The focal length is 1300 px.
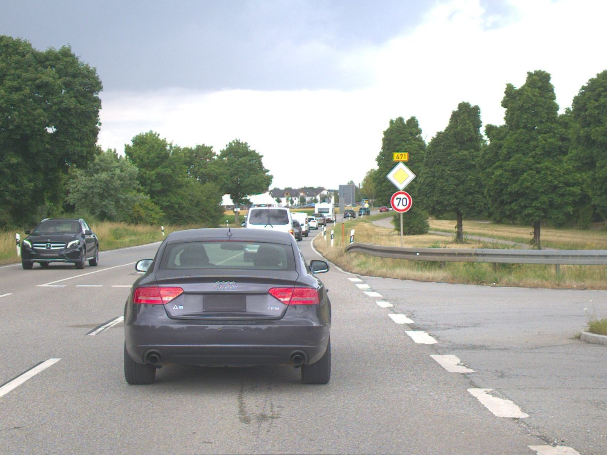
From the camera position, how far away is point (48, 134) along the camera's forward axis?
6045 cm

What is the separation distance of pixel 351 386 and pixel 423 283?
18.1 m

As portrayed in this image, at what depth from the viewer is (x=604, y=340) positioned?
15451 millimetres

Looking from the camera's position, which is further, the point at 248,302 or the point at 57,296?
the point at 57,296

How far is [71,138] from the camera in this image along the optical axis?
61.6 meters

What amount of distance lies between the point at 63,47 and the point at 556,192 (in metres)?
28.4

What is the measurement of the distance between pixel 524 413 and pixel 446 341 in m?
6.03

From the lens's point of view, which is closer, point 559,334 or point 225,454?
point 225,454

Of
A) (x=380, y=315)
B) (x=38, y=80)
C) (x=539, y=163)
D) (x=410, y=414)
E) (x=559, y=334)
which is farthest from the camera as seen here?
(x=539, y=163)

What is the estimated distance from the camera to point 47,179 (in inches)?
2421

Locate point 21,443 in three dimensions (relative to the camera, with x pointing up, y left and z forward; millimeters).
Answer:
(-1441, 1894, 8708)

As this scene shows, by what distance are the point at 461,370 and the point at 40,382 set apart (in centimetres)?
416

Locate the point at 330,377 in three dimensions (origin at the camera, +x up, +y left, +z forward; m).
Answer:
(-1.28, -0.23, 11.19)

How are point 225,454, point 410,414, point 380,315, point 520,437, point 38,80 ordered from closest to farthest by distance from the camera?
point 225,454 < point 520,437 < point 410,414 < point 380,315 < point 38,80

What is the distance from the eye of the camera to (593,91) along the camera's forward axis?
189 feet

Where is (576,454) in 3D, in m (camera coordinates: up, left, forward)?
(-1.44, -1.75, 8.35)

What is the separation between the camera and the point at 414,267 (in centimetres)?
3265

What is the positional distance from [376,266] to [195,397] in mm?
24435

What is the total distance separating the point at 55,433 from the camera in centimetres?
915

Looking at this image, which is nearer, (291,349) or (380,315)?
(291,349)

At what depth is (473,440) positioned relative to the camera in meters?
8.92

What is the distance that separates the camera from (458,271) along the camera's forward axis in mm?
30820

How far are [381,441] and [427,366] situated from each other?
461 centimetres
